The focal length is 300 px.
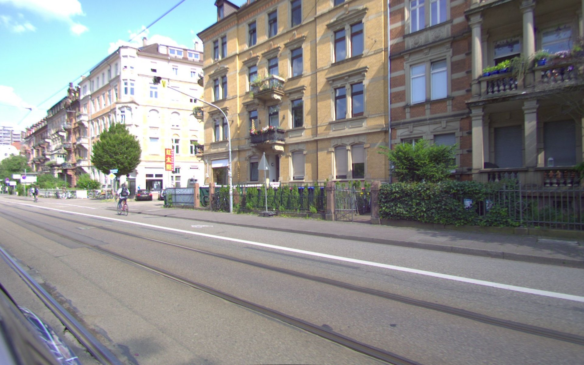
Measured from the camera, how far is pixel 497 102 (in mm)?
11950

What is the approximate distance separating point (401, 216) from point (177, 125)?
40.5 metres

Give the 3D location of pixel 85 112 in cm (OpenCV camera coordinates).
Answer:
(-3553, -1178, 5338)

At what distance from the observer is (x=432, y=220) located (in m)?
9.77

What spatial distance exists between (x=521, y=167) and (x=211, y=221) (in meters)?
12.9

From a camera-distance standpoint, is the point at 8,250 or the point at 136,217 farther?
the point at 136,217

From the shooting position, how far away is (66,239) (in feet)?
30.9

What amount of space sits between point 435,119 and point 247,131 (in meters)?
14.6

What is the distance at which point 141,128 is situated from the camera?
42.0 m

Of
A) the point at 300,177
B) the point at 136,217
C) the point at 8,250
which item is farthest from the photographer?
the point at 300,177

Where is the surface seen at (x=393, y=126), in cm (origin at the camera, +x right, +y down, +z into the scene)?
(587, -295, 1674)

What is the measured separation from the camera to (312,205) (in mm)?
13605

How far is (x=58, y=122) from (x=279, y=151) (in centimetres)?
6537

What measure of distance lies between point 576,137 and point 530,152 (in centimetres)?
255

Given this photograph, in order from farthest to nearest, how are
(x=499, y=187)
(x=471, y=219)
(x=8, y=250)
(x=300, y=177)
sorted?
(x=300, y=177) > (x=499, y=187) > (x=471, y=219) > (x=8, y=250)

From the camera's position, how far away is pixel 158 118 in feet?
141

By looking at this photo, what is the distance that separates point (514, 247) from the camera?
22.5 ft

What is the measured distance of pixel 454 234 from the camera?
9.07 m

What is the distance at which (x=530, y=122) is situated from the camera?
42.1 ft

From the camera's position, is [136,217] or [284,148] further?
[284,148]

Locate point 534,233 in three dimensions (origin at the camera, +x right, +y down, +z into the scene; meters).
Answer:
(6.61, 1.36, 8.12)

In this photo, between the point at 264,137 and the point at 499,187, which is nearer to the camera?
the point at 499,187

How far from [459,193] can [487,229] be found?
4.09ft
